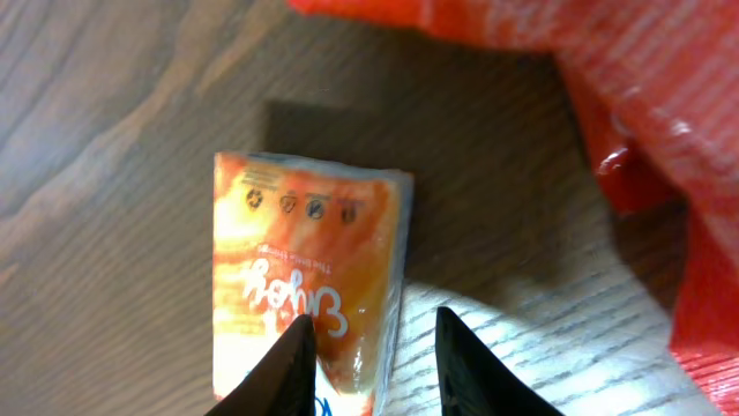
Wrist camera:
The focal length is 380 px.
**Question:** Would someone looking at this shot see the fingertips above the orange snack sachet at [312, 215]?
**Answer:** No.

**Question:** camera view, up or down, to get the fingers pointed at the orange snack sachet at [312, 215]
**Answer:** Up.

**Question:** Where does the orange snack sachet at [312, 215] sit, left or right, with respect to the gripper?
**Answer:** Left.

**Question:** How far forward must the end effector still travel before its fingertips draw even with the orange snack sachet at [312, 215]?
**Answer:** 0.9 cm.

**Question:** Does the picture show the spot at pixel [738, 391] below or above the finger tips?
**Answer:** Below.

